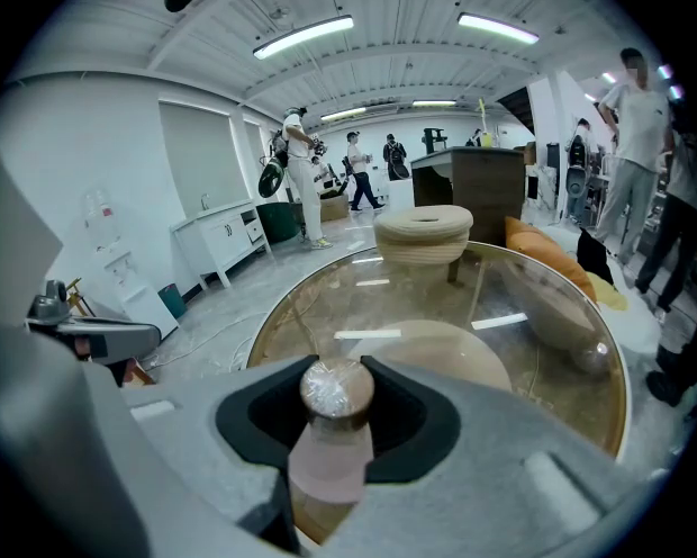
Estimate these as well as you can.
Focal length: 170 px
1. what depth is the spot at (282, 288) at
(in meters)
1.298 m
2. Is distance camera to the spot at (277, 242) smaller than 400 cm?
yes
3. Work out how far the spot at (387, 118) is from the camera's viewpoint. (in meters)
3.580 m
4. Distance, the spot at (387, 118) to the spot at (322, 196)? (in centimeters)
311.8 cm
